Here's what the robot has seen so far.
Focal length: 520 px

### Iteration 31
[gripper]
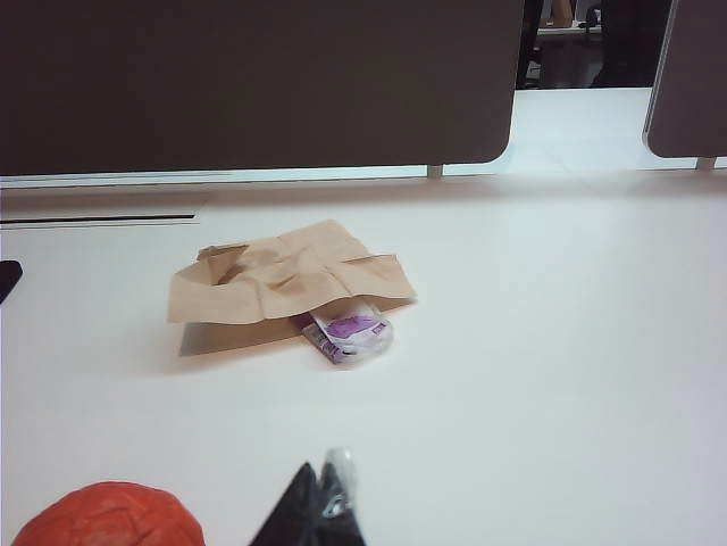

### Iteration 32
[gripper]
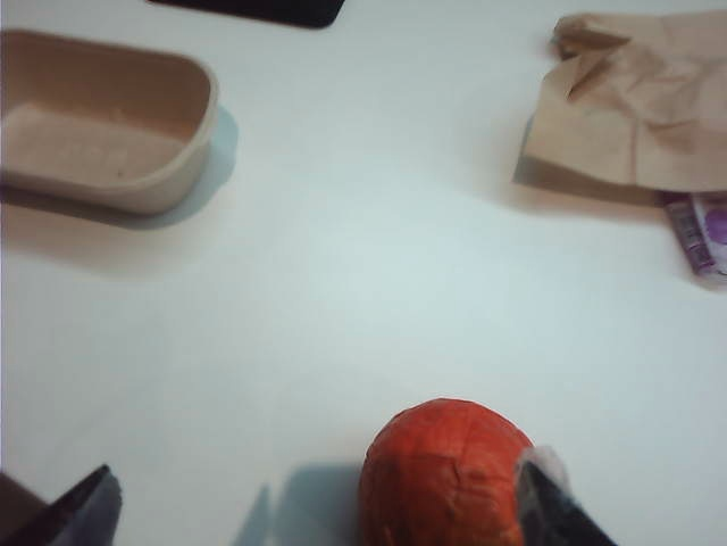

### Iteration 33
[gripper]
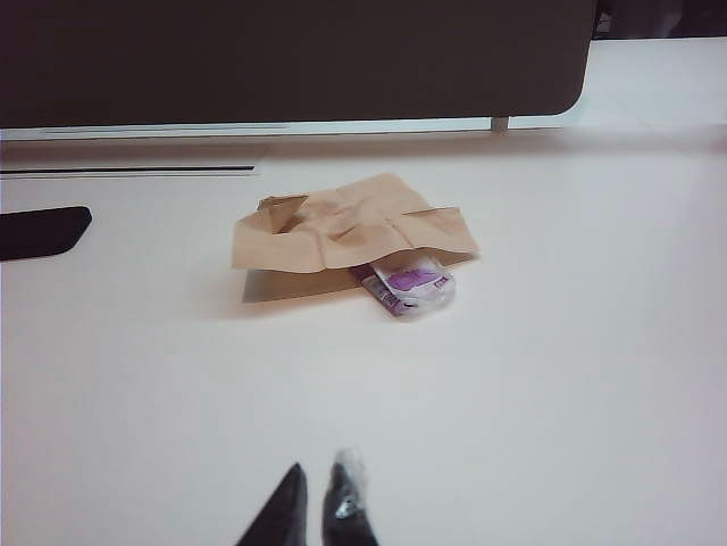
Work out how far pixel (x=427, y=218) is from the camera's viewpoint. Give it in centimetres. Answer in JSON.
{"estimate_cm": 43.9}
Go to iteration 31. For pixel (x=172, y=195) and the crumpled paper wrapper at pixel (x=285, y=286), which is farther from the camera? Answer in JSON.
{"estimate": "pixel (x=172, y=195)"}
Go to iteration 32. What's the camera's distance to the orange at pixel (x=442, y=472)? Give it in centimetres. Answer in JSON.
{"estimate_cm": 18.0}
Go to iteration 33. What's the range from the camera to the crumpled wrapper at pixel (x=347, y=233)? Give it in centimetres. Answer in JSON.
{"estimate_cm": 42.6}
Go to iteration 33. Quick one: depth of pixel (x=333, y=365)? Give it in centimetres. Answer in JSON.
{"estimate_cm": 33.0}
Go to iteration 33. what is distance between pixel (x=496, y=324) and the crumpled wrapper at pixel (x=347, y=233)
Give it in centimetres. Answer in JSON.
{"estimate_cm": 14.4}
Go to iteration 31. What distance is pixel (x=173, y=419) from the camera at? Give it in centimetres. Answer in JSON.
{"estimate_cm": 33.2}
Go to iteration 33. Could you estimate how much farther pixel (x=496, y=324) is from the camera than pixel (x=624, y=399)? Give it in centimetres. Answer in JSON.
{"estimate_cm": 6.3}
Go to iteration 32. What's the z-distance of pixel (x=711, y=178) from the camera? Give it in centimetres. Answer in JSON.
{"estimate_cm": 30.3}
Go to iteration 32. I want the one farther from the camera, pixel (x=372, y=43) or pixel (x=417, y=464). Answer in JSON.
{"estimate": "pixel (x=372, y=43)"}
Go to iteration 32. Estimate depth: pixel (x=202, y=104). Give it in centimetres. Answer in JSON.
{"estimate_cm": 32.9}
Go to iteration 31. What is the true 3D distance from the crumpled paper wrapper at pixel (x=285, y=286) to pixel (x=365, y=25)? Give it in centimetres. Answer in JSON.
{"estimate_cm": 37.9}
